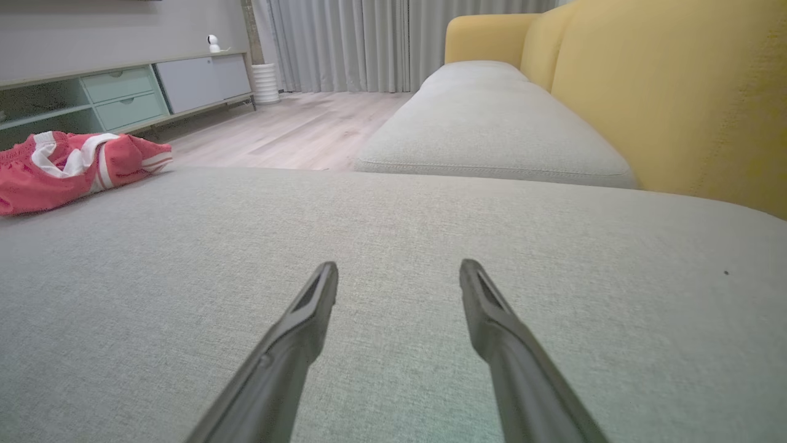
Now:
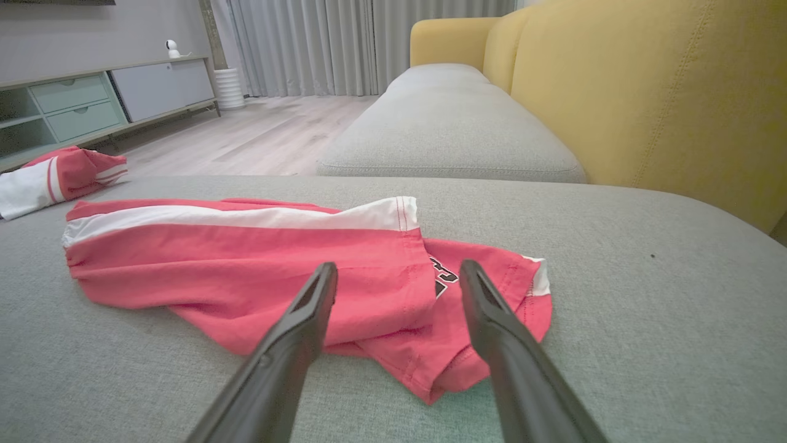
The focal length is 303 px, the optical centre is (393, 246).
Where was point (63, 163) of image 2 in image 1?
[111, 149]
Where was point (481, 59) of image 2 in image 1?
[519, 56]
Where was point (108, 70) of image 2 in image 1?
[153, 63]
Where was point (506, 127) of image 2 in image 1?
[551, 127]
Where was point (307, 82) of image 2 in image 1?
[340, 78]
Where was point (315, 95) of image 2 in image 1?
[348, 91]
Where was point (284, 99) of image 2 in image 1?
[317, 95]
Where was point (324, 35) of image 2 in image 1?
[359, 31]
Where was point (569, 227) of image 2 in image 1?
[631, 236]
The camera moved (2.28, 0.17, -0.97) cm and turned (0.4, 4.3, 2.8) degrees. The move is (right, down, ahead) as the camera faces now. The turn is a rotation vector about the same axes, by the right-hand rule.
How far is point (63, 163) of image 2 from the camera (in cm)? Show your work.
In image 1: (111, 149)
Lens distortion: too large to triangulate
Depth ≈ 38.8 cm
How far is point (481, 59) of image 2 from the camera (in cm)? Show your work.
In image 1: (519, 56)
Lens distortion: small
Without the rotation = (519, 56) rotated by (-0.4, -4.3, -2.8) degrees = (484, 59)
Shift in x = 484 − 481 = 3 px, too small to triangulate
Depth ≈ 239.7 cm
